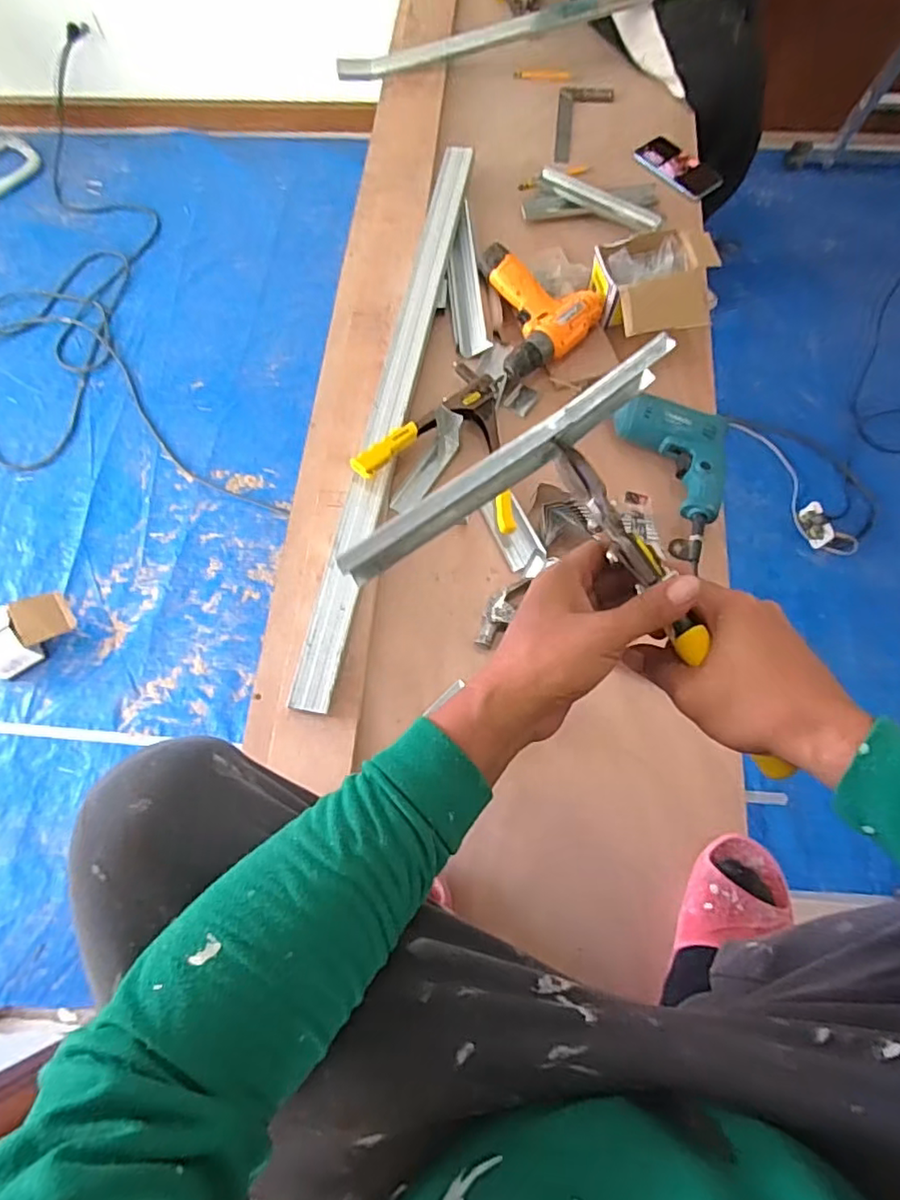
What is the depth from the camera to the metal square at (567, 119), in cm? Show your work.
Edges: (567, 86), (567, 164)
True size across the view ≈ 14.8 cm
Size in the image = 164 - 86 = 78 px
Focal length ≈ 600 px
Distance = focal length · true size / size in the image = 600 · 14.8 / 78 = 113.8 cm
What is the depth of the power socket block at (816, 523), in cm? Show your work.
Edges: (804, 506), (827, 547)
True size across the view ≈ 12.3 cm
Size in the image = √((827 - 804)² + (547 - 506)²) = 47 px
Distance = focal length · true size / size in the image = 600 · 12.3 / 47 = 157.0 cm
